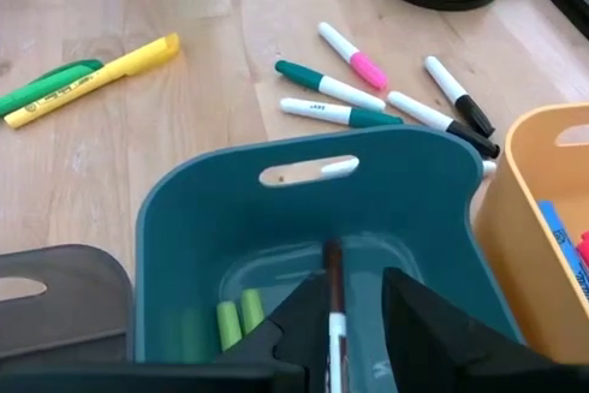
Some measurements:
| forward reach from fingertips to the teal plastic bin near 302,233 (centimeters) | 10.5 |
| the teal plastic bin near 302,233 left-right relation to gripper | left |
